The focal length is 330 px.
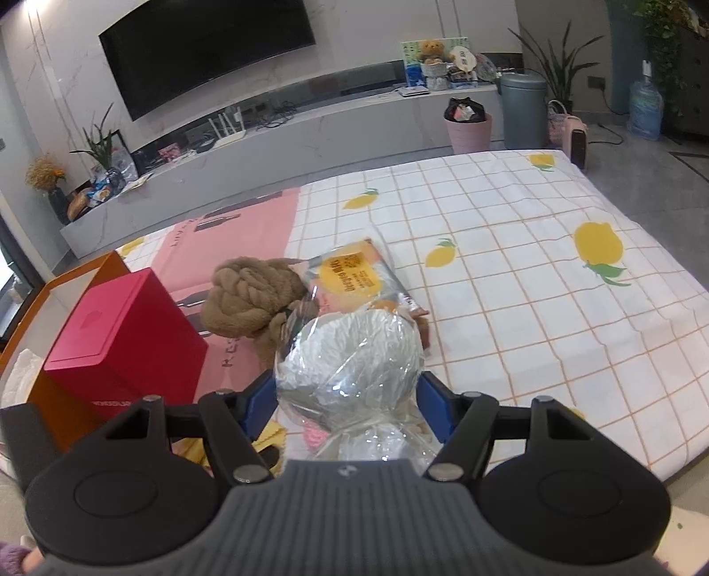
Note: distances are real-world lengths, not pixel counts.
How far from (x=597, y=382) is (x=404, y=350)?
8.29 inches

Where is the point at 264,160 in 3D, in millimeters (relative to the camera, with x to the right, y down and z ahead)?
(-450, -731, 1625)

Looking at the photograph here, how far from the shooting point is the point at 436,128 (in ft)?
4.960

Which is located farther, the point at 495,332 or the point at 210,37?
the point at 210,37

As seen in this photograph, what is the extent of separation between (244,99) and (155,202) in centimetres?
82.1

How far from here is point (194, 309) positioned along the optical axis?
409 millimetres

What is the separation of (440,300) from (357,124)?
1.473m

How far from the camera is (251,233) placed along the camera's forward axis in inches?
20.06

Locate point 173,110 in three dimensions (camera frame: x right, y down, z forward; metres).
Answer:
(-1.067, -1.137, 1.573)

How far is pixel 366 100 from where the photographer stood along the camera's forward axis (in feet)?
4.947

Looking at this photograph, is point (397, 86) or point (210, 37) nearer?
point (210, 37)

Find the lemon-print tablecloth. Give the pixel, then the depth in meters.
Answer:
(531, 288), 0.301 meters

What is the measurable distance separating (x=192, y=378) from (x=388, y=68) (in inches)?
72.67

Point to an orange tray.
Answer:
(57, 283)

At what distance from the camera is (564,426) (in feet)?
0.233

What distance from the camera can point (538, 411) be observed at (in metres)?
0.077

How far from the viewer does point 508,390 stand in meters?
0.237

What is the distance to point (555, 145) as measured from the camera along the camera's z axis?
1.343 metres

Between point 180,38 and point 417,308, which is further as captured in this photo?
point 180,38
